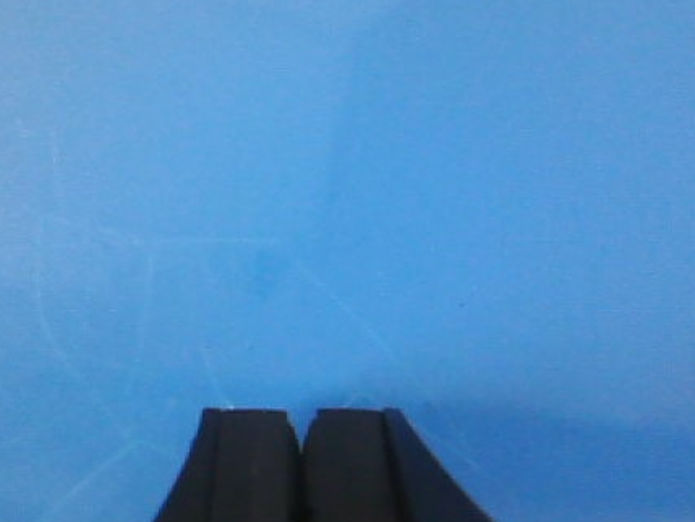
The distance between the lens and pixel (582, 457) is 15 cm.
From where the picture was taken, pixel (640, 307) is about 16 cm away.
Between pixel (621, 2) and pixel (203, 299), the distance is 10 cm.
